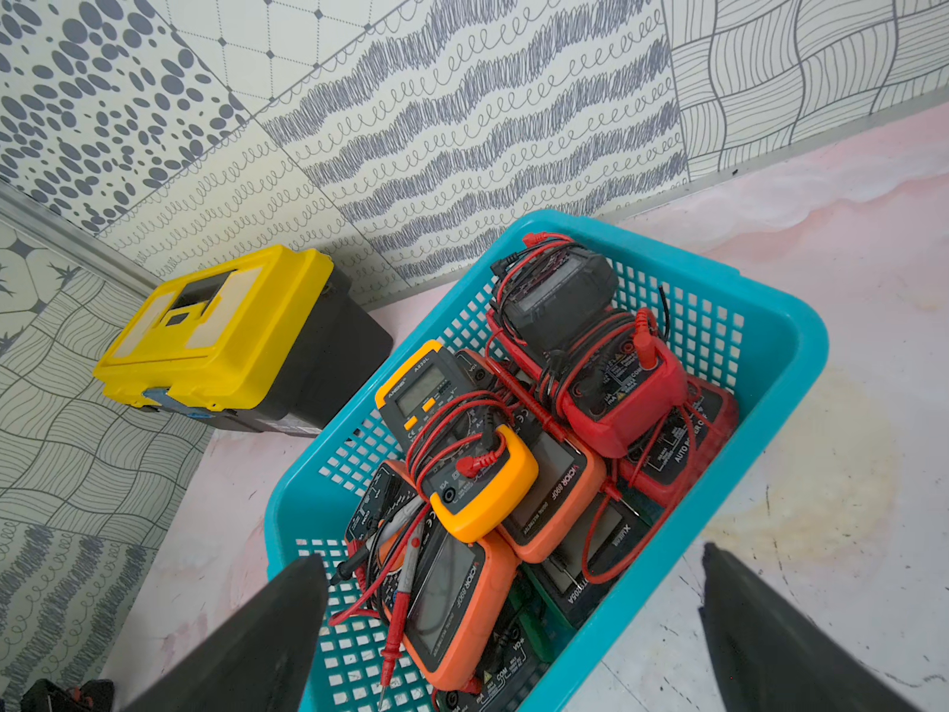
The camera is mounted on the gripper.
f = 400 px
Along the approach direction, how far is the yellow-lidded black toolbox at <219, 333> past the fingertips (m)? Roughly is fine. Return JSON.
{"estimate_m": 0.29}
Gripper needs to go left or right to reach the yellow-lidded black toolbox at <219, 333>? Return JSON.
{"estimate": "left"}
